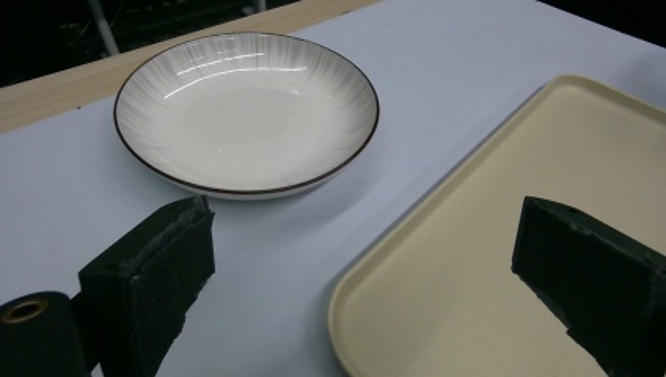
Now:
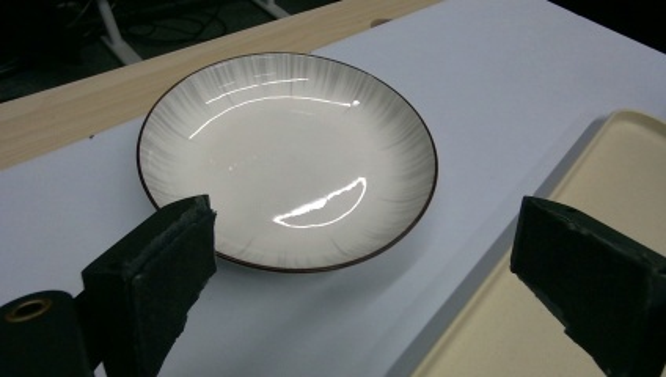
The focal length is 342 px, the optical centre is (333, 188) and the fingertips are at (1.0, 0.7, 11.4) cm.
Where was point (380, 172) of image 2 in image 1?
[334, 127]
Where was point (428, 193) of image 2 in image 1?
[366, 136]
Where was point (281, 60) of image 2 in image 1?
[247, 39]
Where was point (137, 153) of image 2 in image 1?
[115, 109]
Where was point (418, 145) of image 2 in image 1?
[366, 102]
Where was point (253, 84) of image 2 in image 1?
[222, 58]
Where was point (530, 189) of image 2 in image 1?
[475, 139]
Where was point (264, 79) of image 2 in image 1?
[232, 54]
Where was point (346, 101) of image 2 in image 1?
[306, 71]
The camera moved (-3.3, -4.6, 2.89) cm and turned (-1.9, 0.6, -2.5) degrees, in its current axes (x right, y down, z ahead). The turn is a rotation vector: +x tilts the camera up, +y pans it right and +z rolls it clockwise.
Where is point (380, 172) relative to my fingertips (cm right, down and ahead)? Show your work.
In image 1: (334, 127)
Lens distortion: small
Corrected for the turn = (334, 127) rotated by (1.9, -0.6, 2.5) degrees = (333, 115)
Parallax in y = 115 − 172 = -57 px
Pixels from centre = 115 − 188 = -73 px
Depth = (focal length × move down − pixels from centre × move ahead) / parallax = (342 × (-4.6) − (-73) × 2.89) / (-57) = (-1573.2 − (-210.97)) / (-57) = -1362.23 / (-57) = 23.9 cm
Right of the camera = (x − centre x) × depth / focal length = (380 − 333) × 23.9 / 342 = 3.3 cm
Down from the camera = (y − centre y) × depth / focal length = (172 − 188) × 23.9 / 342 = -1.1 cm
Offset = (right, down, depth) − fingertips = (3.3, -1.1, 23.9) − (1.0, 0.7, 11.4) = (2.3, -1.8, 12.5) cm
Would the fingertips close on that exact spot? no
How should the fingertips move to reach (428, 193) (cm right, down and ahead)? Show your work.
In image 1: (366, 136)
Lens distortion: small
Corrected for the turn = (366, 136) rotated by (1.9, -0.6, 2.5) degrees = (365, 126)
Parallax in y = 126 − 193 = -67 px
Pixels from centre = 126 − 188 = -62 px
Depth = (focal length × move down − pixels from centre × move ahead) / parallax = (342 × (-4.6) − (-62) × 2.89) / (-67) = (-1573.2 − (-179.18)) / (-67) = -1394.02 / (-67) = 20.8 cm
Right of the camera = (x − centre x) × depth / focal length = (428 − 333) × 20.8 / 342 = 5.8 cm
Down from the camera = (y − centre y) × depth / focal length = (193 − 188) × 20.8 / 342 = 0.3 cm
Offset = (right, down, depth) − fingertips = (5.8, 0.3, 20.8) − (1.0, 0.7, 11.4) = (4.8, -0.4, 9.4) cm
Would the fingertips close on that exact spot? no
